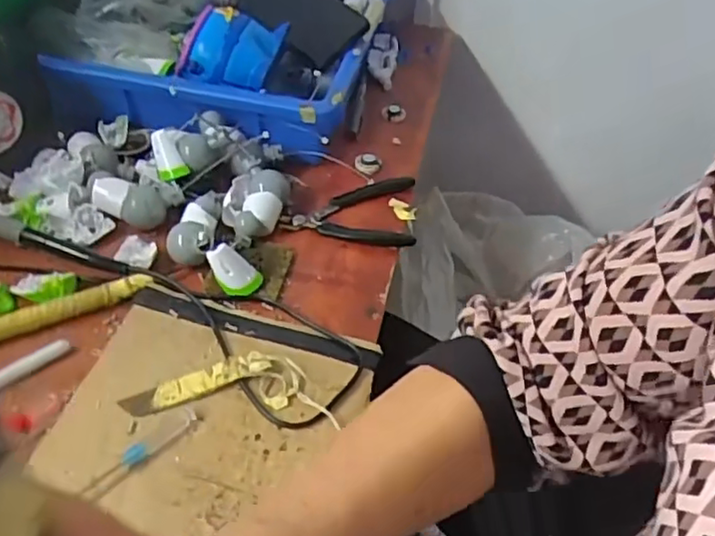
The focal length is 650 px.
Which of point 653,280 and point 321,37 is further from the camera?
point 321,37

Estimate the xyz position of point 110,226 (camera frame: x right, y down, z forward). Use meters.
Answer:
(-0.211, -0.035, 0.550)

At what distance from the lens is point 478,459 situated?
309 millimetres

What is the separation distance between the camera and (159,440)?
1.362 feet

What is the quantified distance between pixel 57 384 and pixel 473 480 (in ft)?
0.965

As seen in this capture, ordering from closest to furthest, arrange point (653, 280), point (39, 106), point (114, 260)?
point (653, 280) → point (114, 260) → point (39, 106)

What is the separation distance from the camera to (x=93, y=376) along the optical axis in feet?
1.457

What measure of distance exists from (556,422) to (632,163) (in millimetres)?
596

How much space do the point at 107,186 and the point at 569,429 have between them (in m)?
0.421

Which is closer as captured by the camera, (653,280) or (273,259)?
(653,280)

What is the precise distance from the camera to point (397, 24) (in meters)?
0.833

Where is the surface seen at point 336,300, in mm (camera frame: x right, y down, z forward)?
(-17, 26, 514)

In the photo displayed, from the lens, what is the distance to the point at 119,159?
60.8cm

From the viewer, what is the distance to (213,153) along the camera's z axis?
0.575m

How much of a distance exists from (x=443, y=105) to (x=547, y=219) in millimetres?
193

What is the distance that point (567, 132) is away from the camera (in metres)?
0.817

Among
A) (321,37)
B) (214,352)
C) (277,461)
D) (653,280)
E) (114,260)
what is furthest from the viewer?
(321,37)

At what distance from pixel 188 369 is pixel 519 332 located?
0.251 meters

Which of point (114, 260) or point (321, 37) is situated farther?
point (321, 37)

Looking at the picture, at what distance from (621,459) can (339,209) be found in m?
0.351

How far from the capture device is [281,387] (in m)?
0.445

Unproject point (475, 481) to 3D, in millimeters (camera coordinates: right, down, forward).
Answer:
(57, 103, 312)

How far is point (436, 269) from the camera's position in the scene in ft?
2.410
